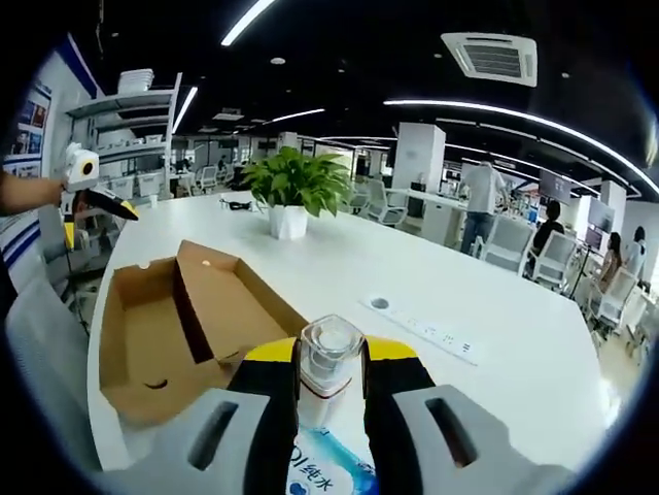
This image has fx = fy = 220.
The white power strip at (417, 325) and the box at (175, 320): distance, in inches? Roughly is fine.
19
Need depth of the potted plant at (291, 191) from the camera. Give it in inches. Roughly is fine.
27
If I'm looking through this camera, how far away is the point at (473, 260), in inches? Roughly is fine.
29
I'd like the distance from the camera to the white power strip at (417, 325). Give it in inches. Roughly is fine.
15
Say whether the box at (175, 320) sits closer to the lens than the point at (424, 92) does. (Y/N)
Y
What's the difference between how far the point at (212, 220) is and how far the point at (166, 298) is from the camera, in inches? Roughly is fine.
22
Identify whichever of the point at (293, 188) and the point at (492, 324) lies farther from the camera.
point at (293, 188)
